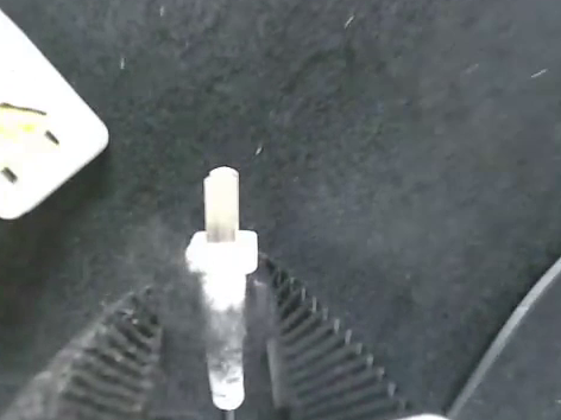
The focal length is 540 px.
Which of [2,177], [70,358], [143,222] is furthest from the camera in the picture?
[143,222]

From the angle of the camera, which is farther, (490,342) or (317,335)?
(490,342)

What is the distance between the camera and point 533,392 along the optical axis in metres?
0.162

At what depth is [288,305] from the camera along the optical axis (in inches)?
4.10

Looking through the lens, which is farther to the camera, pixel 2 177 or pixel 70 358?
pixel 2 177

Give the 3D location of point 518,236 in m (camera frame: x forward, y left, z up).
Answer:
(0.153, -0.066, -0.007)

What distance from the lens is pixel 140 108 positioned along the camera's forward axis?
13.2cm

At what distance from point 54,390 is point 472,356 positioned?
0.118 meters

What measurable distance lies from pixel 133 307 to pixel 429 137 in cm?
8.8

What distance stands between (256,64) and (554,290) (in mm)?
105

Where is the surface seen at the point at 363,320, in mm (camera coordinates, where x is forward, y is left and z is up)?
(151, -23, -31)

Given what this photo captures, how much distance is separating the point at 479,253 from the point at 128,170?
0.319 ft

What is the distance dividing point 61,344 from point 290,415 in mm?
84

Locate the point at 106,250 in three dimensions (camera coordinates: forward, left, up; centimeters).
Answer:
(13.8, 4.5, -1.1)

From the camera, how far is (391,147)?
0.143 meters

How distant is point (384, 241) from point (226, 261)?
0.054 meters

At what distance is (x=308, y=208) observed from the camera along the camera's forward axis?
0.469 ft

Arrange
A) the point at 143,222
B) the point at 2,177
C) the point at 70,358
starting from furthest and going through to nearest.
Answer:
the point at 143,222 > the point at 2,177 > the point at 70,358

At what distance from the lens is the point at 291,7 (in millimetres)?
133

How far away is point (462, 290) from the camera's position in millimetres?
153

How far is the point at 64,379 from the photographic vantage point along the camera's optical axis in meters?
0.083

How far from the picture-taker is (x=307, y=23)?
0.134 m

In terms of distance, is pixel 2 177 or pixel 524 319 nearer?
pixel 2 177
